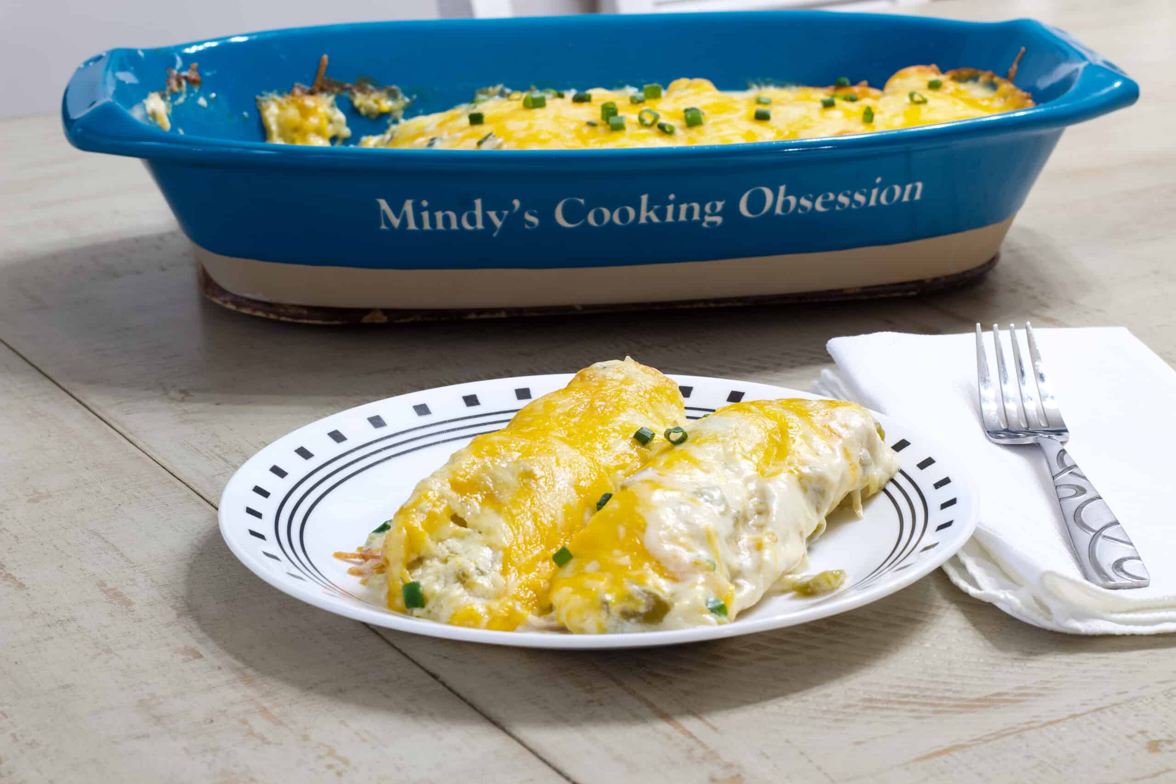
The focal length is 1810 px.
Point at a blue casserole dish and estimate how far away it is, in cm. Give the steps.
Location: (556, 193)
Endpoints: (79, 143), (1133, 94)
Apparent span = √((1133 - 79)² + (143 - 94)²) = 1055 px
Actual span ≈ 40.0 cm
Distance from the camera = focal length × actual span / apparent span = 1810 × 40.0 / 1055 = 68.6 cm
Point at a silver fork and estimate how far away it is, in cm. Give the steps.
Location: (1068, 478)
Endpoints: (979, 326), (1127, 587)
Apparent span = √((1127 - 979)² + (587 - 326)²) = 300 px
Actual span ≈ 9.1 cm
Distance from the camera = focal length × actual span / apparent span = 1810 × 9.1 / 300 = 54.9 cm
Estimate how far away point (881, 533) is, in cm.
51.4
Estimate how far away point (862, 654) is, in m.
0.49
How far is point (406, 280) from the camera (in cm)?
68.4
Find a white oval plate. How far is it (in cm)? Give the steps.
Location: (420, 438)
Endpoints: (226, 492), (973, 527)
Apparent span = √((973 - 226)² + (527 - 492)²) = 748 px
Actual span ≈ 21.6 cm
Distance from the camera = focal length × actual span / apparent span = 1810 × 21.6 / 748 = 52.3 cm
